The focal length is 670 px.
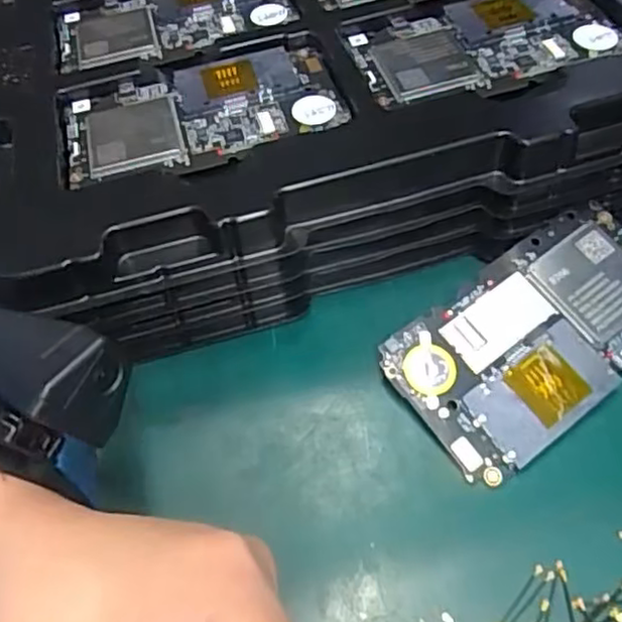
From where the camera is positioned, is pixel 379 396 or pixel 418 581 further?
pixel 379 396

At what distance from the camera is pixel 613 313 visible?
11.24 inches

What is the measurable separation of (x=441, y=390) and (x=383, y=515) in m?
0.051

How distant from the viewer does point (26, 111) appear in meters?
0.306

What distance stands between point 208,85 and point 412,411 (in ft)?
0.573

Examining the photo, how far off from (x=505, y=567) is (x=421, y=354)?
0.258ft

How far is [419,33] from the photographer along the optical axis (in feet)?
1.067

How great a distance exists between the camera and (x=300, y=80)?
311 millimetres

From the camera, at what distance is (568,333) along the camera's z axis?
0.920 feet

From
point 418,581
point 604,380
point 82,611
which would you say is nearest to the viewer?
point 82,611

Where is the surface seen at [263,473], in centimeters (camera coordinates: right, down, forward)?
(-1.9, 6.1, 27.2)

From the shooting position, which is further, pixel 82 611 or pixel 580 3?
pixel 580 3

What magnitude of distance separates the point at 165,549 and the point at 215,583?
1.6 centimetres

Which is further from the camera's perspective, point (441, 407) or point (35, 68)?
point (35, 68)

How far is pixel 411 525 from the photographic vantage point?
0.848 feet

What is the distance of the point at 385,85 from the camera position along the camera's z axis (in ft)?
0.997

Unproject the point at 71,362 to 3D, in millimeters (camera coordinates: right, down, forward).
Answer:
(-69, 14, 196)

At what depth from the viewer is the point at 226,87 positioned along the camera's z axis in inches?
12.09

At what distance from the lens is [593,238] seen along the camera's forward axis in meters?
0.296

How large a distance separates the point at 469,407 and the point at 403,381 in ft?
0.087

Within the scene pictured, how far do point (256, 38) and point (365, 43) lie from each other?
5.5 centimetres

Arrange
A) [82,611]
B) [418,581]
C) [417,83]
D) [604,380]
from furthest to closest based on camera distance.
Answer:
[417,83] → [604,380] → [418,581] → [82,611]

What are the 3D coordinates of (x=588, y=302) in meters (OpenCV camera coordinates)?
(0.115, -0.005, 0.286)
